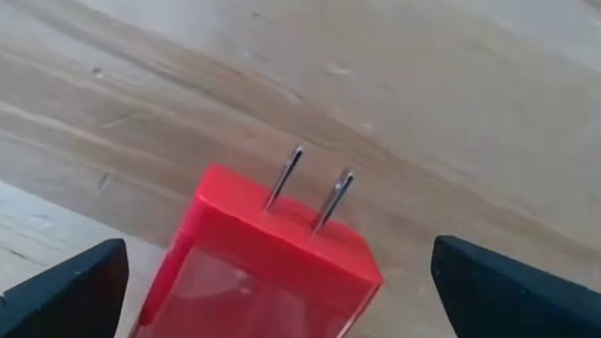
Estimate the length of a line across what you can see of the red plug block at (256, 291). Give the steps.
Physical size ≈ 4.4 cm
Endpoints: (168, 250), (345, 332)
Size in the image = √((345 - 168)² + (332 - 250)²) = 195 px
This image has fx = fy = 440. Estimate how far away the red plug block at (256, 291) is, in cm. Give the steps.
Distance = focal length × physical size / size in the image = 440 × 4.4 / 195 = 9.9 cm
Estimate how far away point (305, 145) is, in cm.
11.4
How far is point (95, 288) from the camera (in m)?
0.086
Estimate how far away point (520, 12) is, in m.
0.103
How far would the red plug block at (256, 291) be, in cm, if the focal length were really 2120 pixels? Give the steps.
Distance = focal length × physical size / size in the image = 2120 × 4.4 / 195 = 47.8 cm
